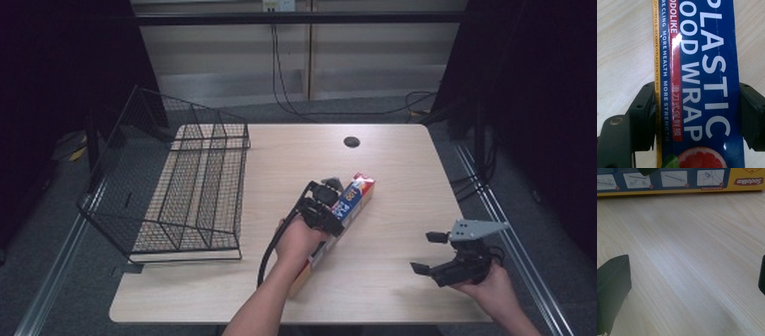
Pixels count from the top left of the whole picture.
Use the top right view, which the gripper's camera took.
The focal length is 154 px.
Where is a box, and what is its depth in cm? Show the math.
Position in the image: (703, 51)
Opposite edges: (660, 86), (738, 80)
Size in pixels = sqrt((738 - 660)^2 + (86 - 80)^2) = 78 px
Actual size ≈ 4.6 cm
Depth = focal length * actual size / size in pixels = 154 * 4.6 / 78 = 9.1 cm
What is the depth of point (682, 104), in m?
0.08
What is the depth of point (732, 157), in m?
0.08
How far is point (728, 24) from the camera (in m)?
0.09
